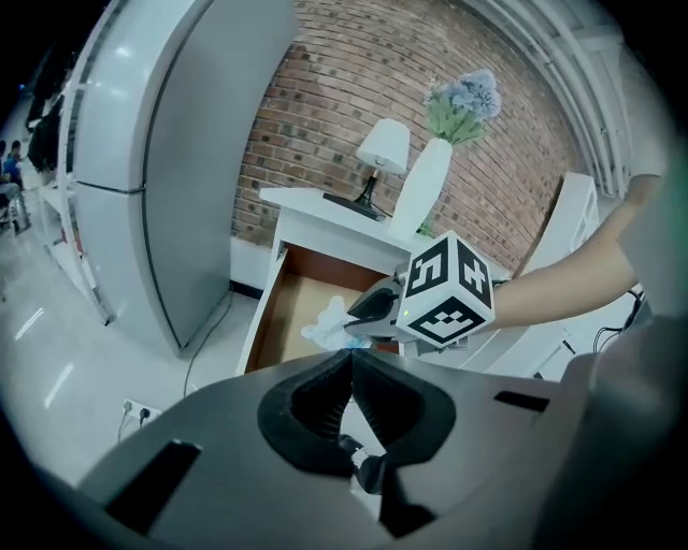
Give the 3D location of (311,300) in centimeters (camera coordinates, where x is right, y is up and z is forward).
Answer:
(-8.9, -7.4, 41.2)

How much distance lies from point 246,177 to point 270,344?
0.803 metres

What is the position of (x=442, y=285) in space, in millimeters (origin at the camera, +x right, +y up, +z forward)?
(71, -10, 109)

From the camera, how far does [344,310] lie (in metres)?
0.256

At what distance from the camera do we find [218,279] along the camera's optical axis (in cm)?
74.5

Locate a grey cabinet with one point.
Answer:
(162, 184)

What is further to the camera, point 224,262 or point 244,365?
point 224,262

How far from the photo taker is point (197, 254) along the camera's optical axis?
1.677ft

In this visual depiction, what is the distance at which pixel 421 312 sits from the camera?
0.120 meters

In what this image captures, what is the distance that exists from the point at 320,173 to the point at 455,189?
737 mm

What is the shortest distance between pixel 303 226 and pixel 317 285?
0.195m

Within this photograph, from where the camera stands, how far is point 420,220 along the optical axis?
31.1 cm

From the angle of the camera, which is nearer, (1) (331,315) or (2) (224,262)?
(1) (331,315)

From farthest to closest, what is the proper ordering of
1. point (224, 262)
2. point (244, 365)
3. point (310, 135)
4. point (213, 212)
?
1. point (224, 262)
2. point (310, 135)
3. point (213, 212)
4. point (244, 365)

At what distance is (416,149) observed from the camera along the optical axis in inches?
25.85

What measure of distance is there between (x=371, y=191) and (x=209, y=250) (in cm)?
75.5

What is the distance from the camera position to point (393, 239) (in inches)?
9.96

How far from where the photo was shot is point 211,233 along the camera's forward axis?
0.573 meters
